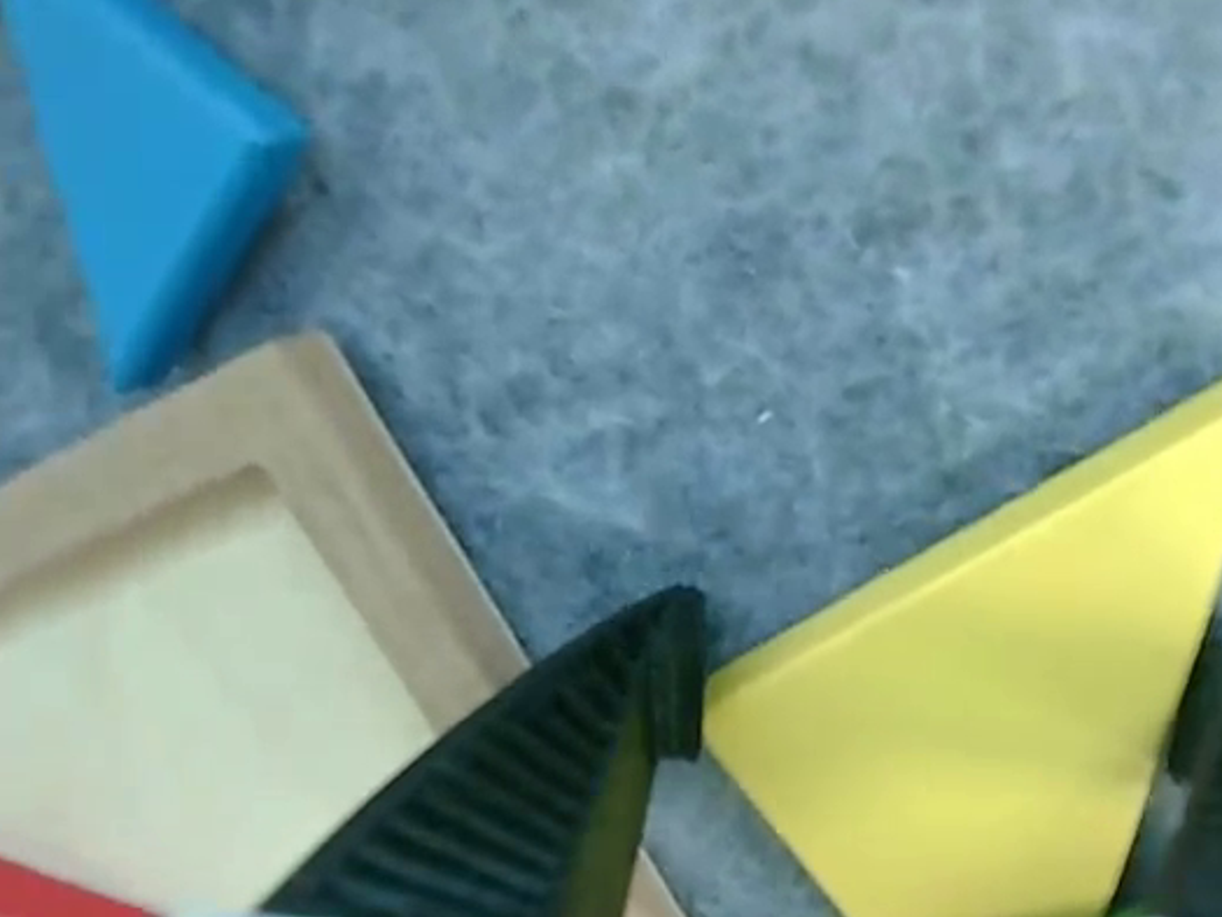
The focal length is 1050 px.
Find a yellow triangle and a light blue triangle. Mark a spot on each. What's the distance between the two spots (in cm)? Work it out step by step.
Yellow triangle: at (950, 736), depth ~ 11.0 cm
Light blue triangle: at (171, 155), depth ~ 9.9 cm
Gap across the image ~ 9.4 cm
Depth gap = 11.0 - 9.9 = 1.1 cm
Total distance = sqrt(gap across the image**2 + depth gap**2) = sqrt(9.4**2 + 1.1**2) = 9.5 cm
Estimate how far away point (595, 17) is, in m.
0.10
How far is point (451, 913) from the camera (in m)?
0.08
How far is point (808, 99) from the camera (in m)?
0.10
